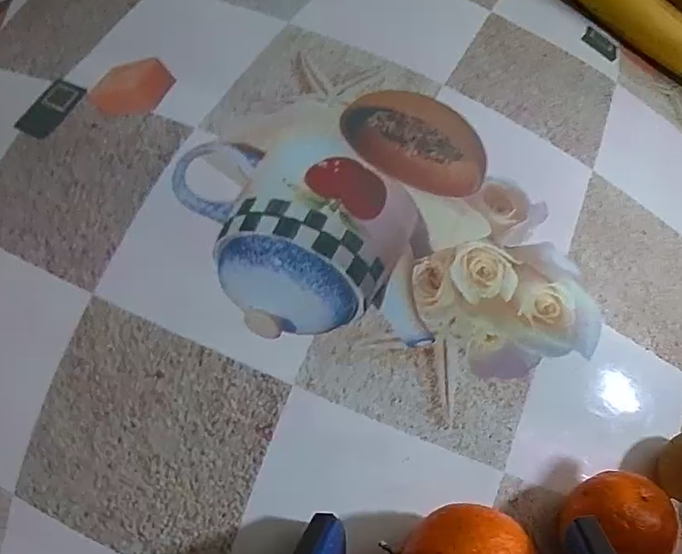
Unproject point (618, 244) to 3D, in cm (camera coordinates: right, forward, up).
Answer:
(10.4, 16.9, 1.7)

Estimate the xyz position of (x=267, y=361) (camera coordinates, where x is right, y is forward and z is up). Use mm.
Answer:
(-21, 135, -23)

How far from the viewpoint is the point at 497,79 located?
18.7 centimetres

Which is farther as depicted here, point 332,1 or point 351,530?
point 332,1

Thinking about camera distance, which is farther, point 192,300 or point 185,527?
point 192,300

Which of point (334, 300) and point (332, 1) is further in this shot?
point (332, 1)

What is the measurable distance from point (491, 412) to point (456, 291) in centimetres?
3.9

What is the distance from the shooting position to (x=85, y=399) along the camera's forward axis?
0.125 m

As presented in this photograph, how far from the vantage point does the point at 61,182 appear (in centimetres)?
14.7

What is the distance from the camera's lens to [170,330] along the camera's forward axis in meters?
0.135

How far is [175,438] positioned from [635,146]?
8.35 inches

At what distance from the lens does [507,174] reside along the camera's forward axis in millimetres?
171

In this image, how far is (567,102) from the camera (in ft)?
0.623

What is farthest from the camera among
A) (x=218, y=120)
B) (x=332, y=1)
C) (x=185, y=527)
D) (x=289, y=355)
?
(x=332, y=1)

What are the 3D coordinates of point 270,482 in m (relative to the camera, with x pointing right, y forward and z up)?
(-0.020, 0.124, -0.053)

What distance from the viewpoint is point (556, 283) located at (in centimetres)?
15.8

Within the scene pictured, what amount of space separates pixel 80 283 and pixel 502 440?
13.7 centimetres

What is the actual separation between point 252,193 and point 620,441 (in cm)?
14.6

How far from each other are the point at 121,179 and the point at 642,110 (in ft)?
0.730

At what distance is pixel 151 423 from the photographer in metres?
0.125

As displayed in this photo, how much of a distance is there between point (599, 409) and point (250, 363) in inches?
4.44

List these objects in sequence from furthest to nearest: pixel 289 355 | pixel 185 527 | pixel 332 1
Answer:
1. pixel 332 1
2. pixel 289 355
3. pixel 185 527

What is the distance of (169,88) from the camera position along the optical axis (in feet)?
0.538
